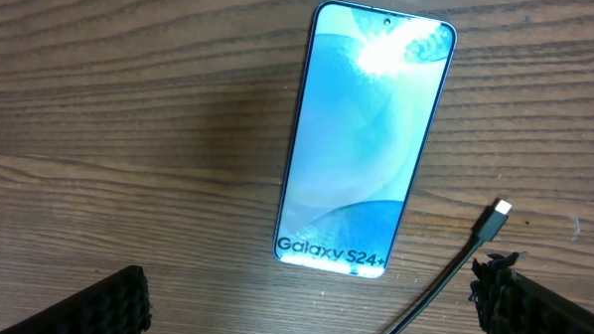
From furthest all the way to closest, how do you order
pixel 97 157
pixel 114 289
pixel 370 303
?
1. pixel 370 303
2. pixel 97 157
3. pixel 114 289

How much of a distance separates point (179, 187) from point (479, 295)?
176 mm

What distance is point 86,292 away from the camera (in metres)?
0.073

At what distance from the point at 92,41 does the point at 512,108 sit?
0.244 m

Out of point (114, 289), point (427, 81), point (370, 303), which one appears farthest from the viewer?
point (370, 303)

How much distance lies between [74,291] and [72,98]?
0.469 feet

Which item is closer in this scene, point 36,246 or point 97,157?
point 97,157

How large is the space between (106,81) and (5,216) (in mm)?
125

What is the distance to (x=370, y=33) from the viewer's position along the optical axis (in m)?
0.167

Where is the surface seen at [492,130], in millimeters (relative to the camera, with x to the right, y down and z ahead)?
(115, -21, 187)

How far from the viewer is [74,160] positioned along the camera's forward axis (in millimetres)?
208

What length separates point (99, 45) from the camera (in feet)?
0.610

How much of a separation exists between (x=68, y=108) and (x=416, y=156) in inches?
8.31

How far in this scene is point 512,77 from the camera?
178 mm

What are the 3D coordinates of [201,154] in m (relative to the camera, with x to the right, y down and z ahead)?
(-0.059, -0.008, 0.202)

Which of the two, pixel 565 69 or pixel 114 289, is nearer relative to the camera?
pixel 114 289

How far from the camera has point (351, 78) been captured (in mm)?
175

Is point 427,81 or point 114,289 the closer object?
point 114,289

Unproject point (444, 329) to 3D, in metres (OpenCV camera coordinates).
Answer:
(0.108, 0.119, 0.232)

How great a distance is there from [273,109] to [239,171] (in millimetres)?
44

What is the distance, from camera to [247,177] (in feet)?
0.671

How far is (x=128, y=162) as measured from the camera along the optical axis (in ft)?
0.676

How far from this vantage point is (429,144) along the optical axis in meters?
0.192
